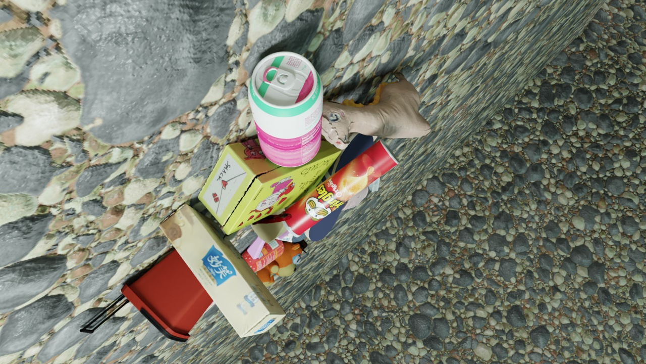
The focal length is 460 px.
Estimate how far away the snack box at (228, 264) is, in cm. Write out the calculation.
Edges: (177, 211), (267, 331)
Actual size across the view ≈ 23.3 cm
Size in the image = √((267 − 177)² + (331 − 211)²) = 150 px
Depth = focal length × actual size / size in the image = 460 × 23.3 / 150 = 71.5 cm
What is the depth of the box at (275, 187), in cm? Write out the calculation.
Edges: (202, 203), (325, 141)
Actual size across the view ≈ 22.2 cm
Size in the image = √((325 − 202)² + (203 − 141)²) = 138 px
Depth = focal length × actual size / size in the image = 460 × 22.2 / 138 = 74.0 cm
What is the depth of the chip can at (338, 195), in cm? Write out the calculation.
Edges: (279, 238), (388, 149)
Actual size across the view ≈ 23.7 cm
Size in the image = √((388 − 279)² + (238 − 149)²) = 141 px
Depth = focal length × actual size / size in the image = 460 × 23.7 / 141 = 77.3 cm
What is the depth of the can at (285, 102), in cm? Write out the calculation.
Edges: (285, 51), (285, 167)
Actual size across the view ≈ 14.9 cm
Size in the image = 167 − 51 = 116 px
Depth = focal length × actual size / size in the image = 460 × 14.9 / 116 = 59.1 cm
